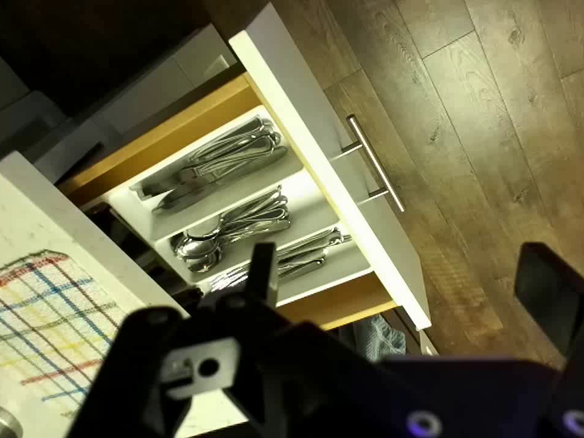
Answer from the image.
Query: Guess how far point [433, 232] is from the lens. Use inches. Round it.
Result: 60 inches.
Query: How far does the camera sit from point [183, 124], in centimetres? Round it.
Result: 52 centimetres.
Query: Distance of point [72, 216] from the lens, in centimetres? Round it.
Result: 52 centimetres.
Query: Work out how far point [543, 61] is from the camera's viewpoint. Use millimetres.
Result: 1163 millimetres.
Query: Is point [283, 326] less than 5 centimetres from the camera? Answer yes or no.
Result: No.
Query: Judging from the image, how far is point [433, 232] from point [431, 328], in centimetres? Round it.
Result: 48 centimetres.
